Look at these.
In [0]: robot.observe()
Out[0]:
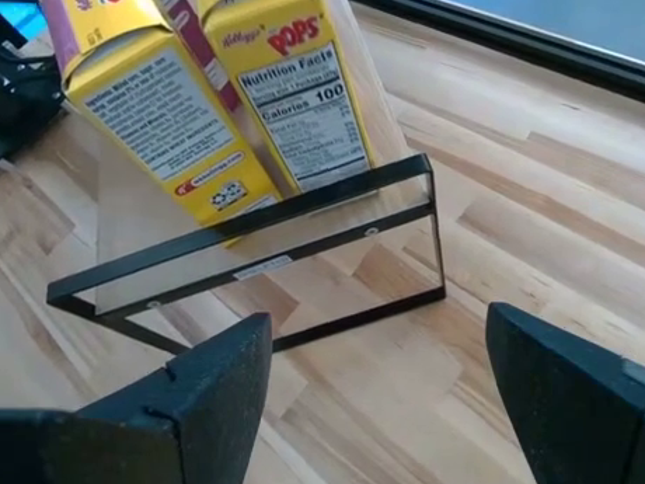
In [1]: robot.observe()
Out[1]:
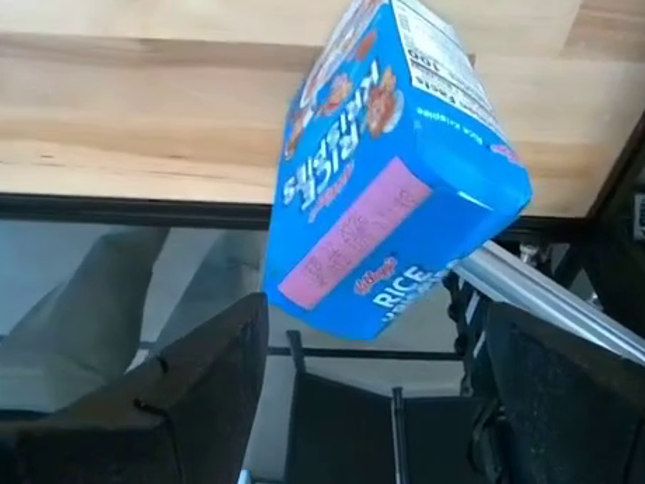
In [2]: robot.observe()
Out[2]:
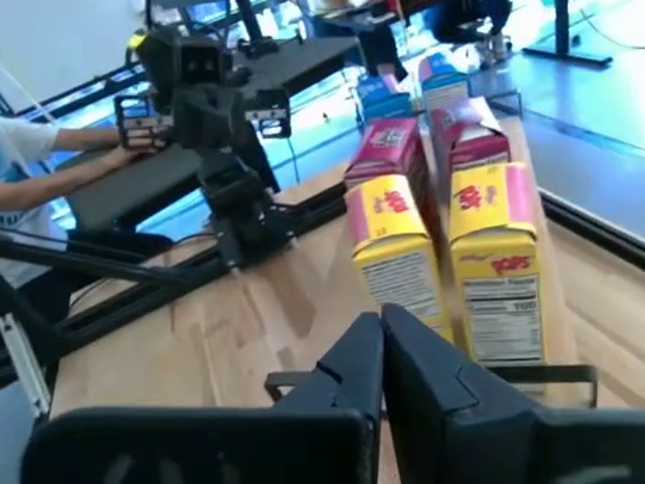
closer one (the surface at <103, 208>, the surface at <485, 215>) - the surface at <485, 215>
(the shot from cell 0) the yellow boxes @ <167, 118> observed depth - 7 in
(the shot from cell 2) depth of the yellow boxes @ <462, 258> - 9 in
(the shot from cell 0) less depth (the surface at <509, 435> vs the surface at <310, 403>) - the surface at <509, 435>
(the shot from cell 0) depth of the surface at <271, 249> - 10 in
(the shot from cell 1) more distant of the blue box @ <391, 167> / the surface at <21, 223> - the surface at <21, 223>
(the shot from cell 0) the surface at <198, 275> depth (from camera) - 10 in
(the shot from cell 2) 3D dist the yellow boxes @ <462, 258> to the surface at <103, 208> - 37 in
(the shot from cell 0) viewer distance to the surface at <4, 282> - 20 in
